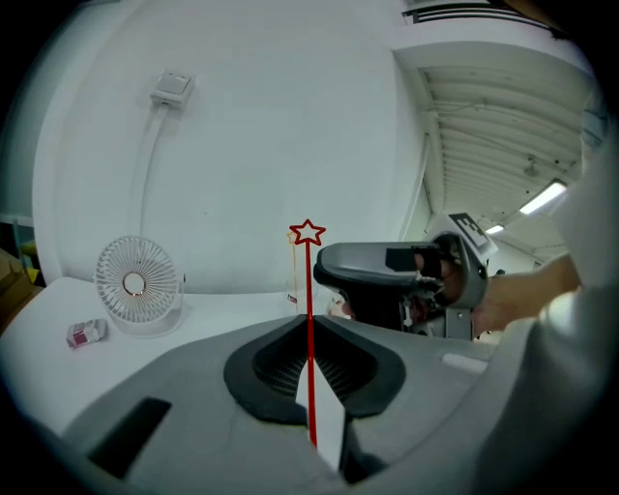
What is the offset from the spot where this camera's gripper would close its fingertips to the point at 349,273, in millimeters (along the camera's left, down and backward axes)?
(-24, -30, -2)

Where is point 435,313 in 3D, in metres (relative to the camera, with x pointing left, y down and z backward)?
(-0.111, 0.061, -0.097)

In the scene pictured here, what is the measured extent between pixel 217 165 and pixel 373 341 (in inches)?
18.16

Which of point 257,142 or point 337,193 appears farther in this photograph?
point 337,193

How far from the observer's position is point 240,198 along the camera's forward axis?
39.6cm

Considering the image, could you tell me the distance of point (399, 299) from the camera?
12.2 cm

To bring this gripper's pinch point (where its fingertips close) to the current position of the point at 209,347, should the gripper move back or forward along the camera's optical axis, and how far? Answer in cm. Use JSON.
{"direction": "back", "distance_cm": 5.4}

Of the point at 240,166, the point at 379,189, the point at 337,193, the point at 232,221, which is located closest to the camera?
the point at 240,166

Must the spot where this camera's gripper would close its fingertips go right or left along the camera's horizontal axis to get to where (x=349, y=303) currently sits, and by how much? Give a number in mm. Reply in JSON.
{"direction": "right", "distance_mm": 31}

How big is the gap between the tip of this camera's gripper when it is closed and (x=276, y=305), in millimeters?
336

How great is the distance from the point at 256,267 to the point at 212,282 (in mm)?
159

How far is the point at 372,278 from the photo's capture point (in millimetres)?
106

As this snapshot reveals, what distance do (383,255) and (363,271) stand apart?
21 millimetres

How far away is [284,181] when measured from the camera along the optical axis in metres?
0.463

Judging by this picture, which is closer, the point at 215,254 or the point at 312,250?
the point at 215,254

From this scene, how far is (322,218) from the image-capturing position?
2.058ft

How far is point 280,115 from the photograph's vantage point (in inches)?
14.37

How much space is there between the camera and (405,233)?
1.501 metres

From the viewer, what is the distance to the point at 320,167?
528 millimetres

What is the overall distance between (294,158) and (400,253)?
47.3 centimetres

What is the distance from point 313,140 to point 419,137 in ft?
5.055

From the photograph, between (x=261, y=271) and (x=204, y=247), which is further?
(x=261, y=271)

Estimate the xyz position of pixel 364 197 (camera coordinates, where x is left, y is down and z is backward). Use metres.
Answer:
(-0.313, -0.264, -0.783)

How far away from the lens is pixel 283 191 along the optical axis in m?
0.475

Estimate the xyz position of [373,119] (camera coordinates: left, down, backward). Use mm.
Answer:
(-352, -679, -615)

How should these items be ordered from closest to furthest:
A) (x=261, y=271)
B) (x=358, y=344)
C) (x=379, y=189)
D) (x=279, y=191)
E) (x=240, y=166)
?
(x=358, y=344) → (x=240, y=166) → (x=279, y=191) → (x=261, y=271) → (x=379, y=189)

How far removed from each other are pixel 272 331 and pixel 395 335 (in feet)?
0.235
